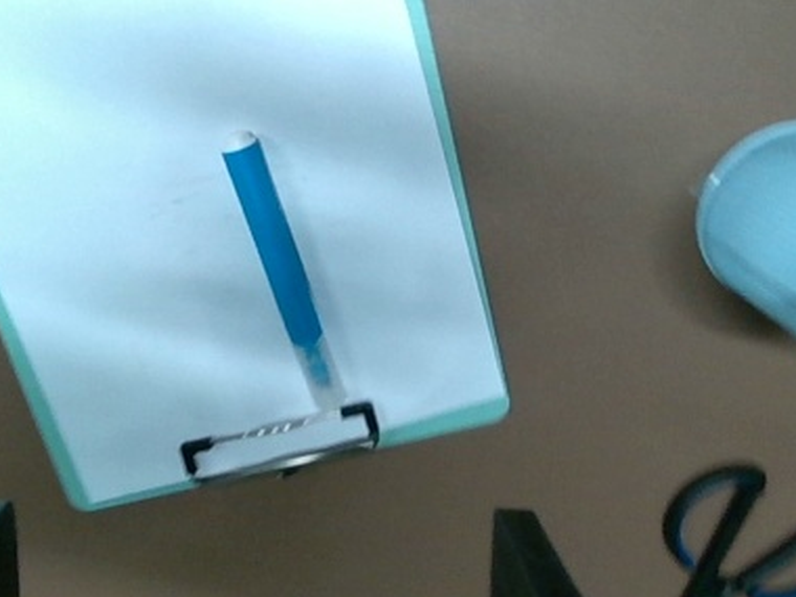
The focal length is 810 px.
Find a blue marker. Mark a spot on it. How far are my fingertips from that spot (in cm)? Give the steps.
Where the fingertips would meet: pixel (261, 528), depth ≈ 16.4 cm
Blue marker: pixel (248, 166), depth ≈ 34.2 cm
Ahead = object depth − fingertip depth = 34.2 − 16.4 = 17.8 cm
Right of the fingertips ≈ -1.7 cm
Down from the fingertips ≈ -8.8 cm
Straight-line distance = √(ahead² + right² + down²) = √(17.8² + (-1.7)² + (-8.8)²) = 19.9 cm
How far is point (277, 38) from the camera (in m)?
0.338
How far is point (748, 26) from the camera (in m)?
0.335
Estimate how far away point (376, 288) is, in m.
0.369
